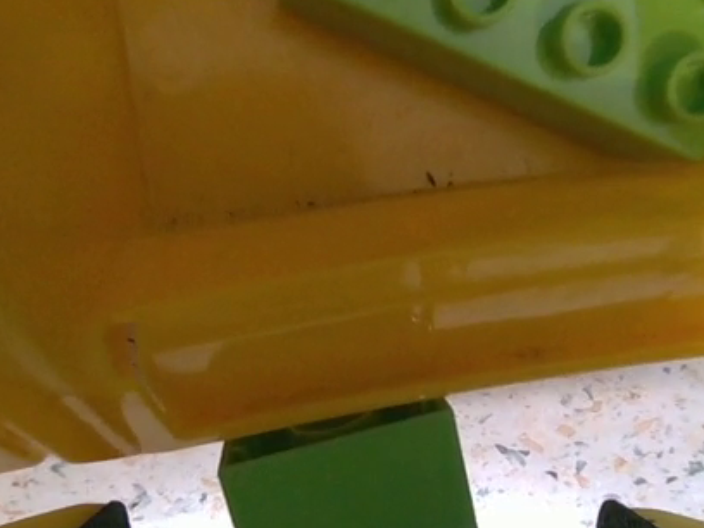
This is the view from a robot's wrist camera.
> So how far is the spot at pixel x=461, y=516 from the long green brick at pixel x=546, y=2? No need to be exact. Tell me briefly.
About 3 in.
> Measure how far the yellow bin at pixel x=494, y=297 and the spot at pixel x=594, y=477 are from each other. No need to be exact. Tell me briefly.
Estimated: 3 in.
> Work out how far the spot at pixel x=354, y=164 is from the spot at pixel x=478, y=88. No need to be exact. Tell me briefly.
approx 1 in
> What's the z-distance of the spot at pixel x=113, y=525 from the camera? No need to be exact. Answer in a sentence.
It's 3 in away.
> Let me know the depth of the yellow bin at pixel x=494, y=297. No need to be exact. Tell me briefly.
3 in.
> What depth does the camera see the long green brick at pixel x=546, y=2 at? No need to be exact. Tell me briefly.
Estimated at 3 in.
